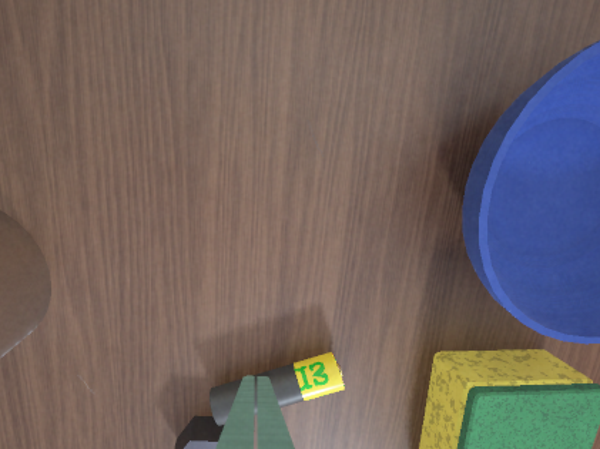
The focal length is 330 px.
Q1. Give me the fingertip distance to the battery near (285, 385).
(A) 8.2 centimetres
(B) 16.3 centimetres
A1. A

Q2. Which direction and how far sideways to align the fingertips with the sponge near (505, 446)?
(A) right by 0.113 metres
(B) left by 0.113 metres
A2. A

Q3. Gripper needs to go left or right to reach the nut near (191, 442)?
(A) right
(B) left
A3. B

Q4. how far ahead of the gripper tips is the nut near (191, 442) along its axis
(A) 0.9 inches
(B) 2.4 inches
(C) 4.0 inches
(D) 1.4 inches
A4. B

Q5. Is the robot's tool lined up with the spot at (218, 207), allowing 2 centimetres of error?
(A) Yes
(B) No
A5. B

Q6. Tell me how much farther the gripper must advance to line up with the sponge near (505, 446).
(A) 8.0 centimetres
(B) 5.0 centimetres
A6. B

